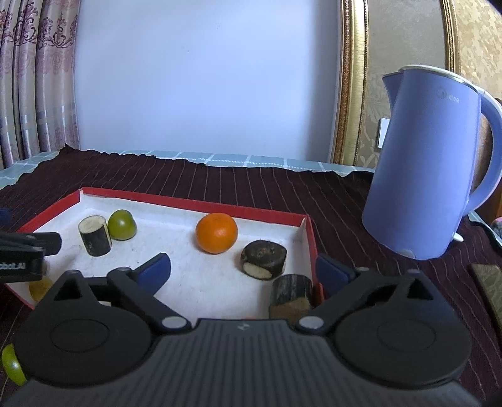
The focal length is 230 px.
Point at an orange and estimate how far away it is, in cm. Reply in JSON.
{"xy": [216, 231], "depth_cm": 22.2}
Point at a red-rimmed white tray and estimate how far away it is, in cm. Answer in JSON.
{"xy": [204, 286], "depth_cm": 19.6}
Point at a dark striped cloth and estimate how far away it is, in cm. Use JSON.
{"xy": [333, 199], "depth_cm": 37.1}
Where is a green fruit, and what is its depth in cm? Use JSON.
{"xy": [121, 222], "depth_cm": 23.3}
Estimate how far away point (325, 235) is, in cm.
27.6
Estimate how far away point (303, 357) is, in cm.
4.3
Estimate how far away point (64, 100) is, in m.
0.888
